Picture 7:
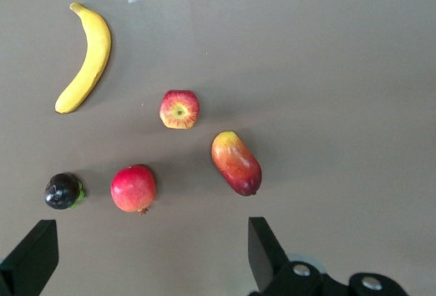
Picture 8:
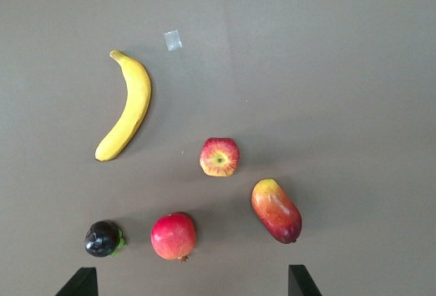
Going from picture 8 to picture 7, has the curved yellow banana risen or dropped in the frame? risen
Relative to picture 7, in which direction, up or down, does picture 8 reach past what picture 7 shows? up
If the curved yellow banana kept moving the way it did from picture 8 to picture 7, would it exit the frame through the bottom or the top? the top
